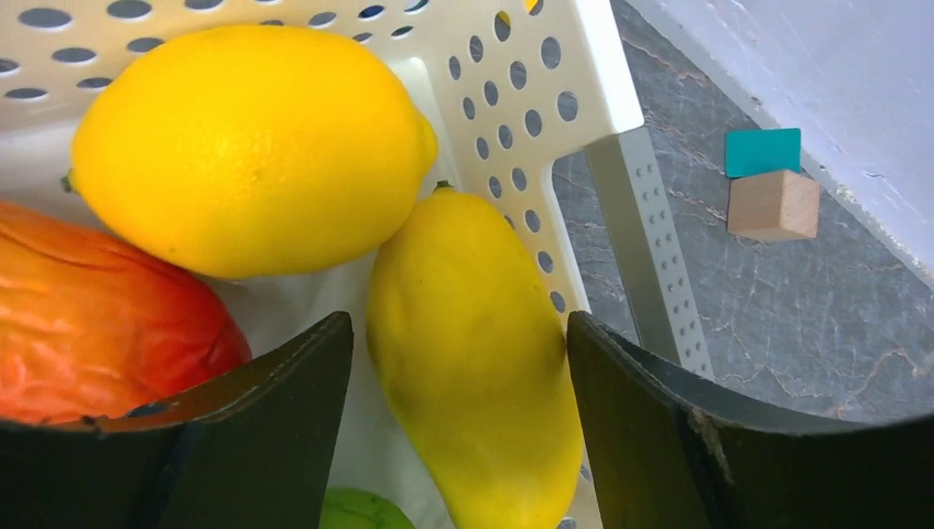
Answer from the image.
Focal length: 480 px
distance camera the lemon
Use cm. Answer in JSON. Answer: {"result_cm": 10.2}
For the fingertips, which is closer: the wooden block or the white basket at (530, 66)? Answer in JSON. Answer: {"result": "white basket"}
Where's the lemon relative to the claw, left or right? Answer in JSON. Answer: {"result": "left"}
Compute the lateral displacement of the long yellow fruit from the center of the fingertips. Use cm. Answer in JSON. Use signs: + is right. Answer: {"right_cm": 0.4}
